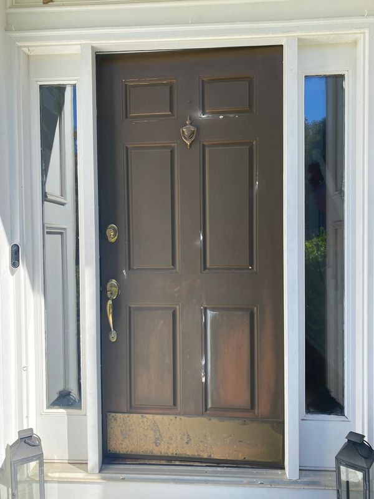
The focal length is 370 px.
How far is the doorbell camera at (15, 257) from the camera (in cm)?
177.4
